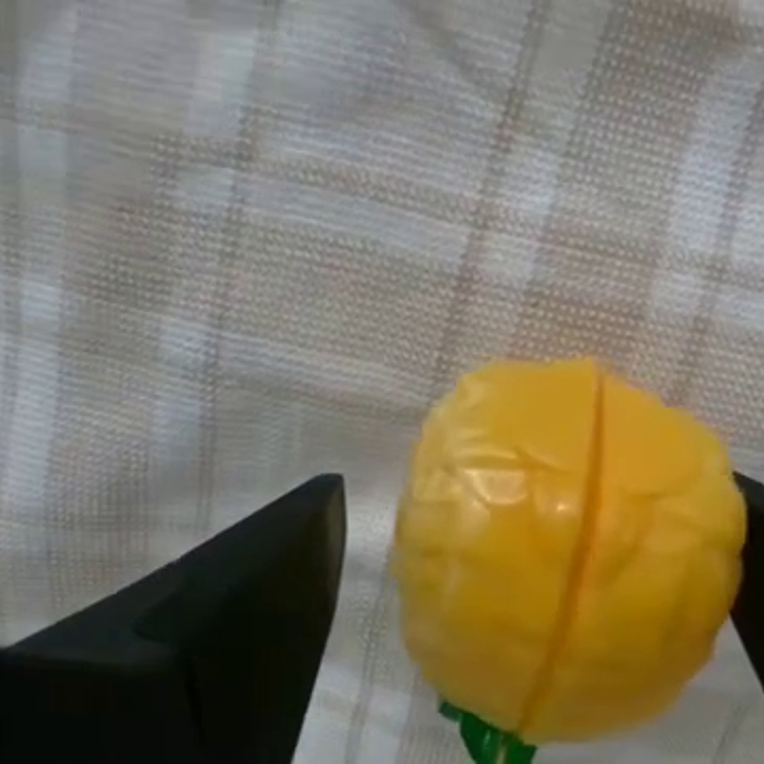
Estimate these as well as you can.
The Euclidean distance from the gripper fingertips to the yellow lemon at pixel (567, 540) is 0.030 meters.
